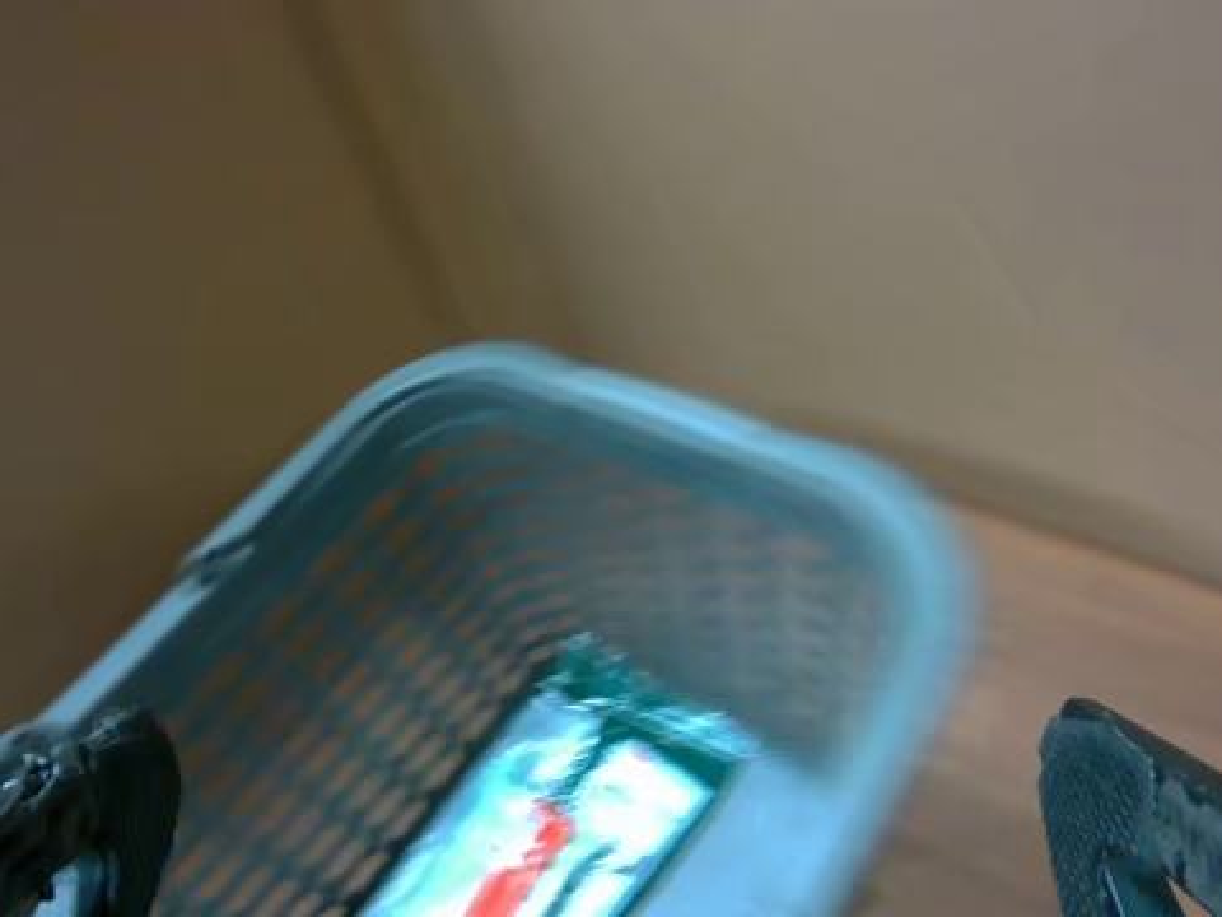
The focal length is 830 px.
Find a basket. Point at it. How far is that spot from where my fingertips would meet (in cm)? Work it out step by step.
Where the fingertips would meet: at (600, 752), depth ≈ 9.5 cm
Basket: at (525, 500), depth ≈ 45.9 cm
Forward = object depth - fingertip depth = 45.9 - 9.5 = 36.4 cm
Right of the fingertips ≈ -4.5 cm
Down from the fingertips ≈ -1.1 cm
Distance = √(forward² + right² + down²) = √(36.4² + (-4.5)² + (-1.1)²) = 36.7 cm
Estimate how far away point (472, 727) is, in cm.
52.7
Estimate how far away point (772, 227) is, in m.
0.54
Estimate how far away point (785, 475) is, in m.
0.33
